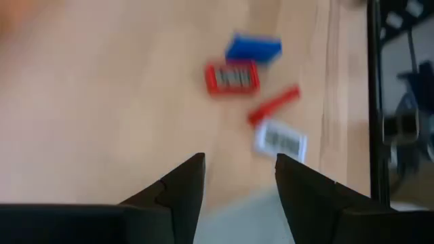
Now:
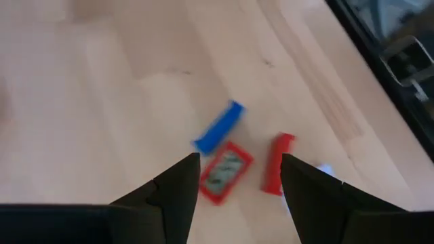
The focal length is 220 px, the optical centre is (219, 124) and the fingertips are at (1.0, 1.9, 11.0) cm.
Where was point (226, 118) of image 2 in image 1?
[265, 46]
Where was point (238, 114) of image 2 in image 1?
[274, 53]
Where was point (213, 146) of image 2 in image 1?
[241, 54]
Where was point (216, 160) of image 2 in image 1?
[236, 65]
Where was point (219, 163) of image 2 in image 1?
[236, 68]
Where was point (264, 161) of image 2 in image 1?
[264, 98]
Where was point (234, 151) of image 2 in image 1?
[251, 72]
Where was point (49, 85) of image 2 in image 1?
out of view
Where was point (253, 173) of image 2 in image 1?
[250, 99]
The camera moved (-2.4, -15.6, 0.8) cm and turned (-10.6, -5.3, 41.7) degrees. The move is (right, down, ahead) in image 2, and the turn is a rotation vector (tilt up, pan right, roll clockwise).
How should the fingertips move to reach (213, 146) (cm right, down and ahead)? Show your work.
Match in image 1: (241, 54)
Lens distortion: small
With the camera's turn undone = (241, 54) rotated by (10.6, 5.3, -41.7) degrees = (191, 5)
Parallax in y = 5 − 146 = -141 px
Pixels from centre = 5 − 124 = -119 px
Depth = (focal length × move down − pixels from centre × move ahead) ÷ parallax = (220 × (-15.6) − (-119) × 0.8) ÷ (-141) = (-3432 − (-95.2)) ÷ (-141) = -3336.8 ÷ (-141) = 23.7 cm
Right of the camera = (x − centre x) × depth ÷ focal length = (213 − 219) × 23.7 ÷ 220 = -0.6 cm
Down from the camera = (y − centre y) × depth ÷ focal length = (146 − 124) × 23.7 ÷ 220 = 2.4 cm
From the fingertips = (right, down, depth) − fingertips = (-0.6, 2.4, 23.7) − (1.0, 1.9, 11.0) = (-1.6, 0.5, 12.7) cm
Between the fingers? no
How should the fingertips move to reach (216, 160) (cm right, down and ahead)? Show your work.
Match in image 1: (236, 65)
Lens distortion: small
With the camera's turn undone = (236, 65) rotated by (10.6, 5.3, -41.7) degrees = (195, 19)
Parallax in y = 19 − 160 = -141 px
Pixels from centre = 19 − 124 = -105 px
Depth = (focal length × move down − pixels from centre × move ahead) ÷ parallax = (220 × (-15.6) − (-105) × 0.8) ÷ (-141) = (-3432 − (-84)) ÷ (-141) = -3348 ÷ (-141) = 23.7 cm
Right of the camera = (x − centre x) × depth ÷ focal length = (216 − 219) × 23.7 ÷ 220 = -0.3 cm
Down from the camera = (y − centre y) × depth ÷ focal length = (160 − 124) × 23.7 ÷ 220 = 3.9 cm
From the fingertips = (right, down, depth) − fingertips = (-0.3, 3.9, 23.7) − (1.0, 1.9, 11.0) = (-1.3, 2.0, 12.7) cm
Between the fingers? no
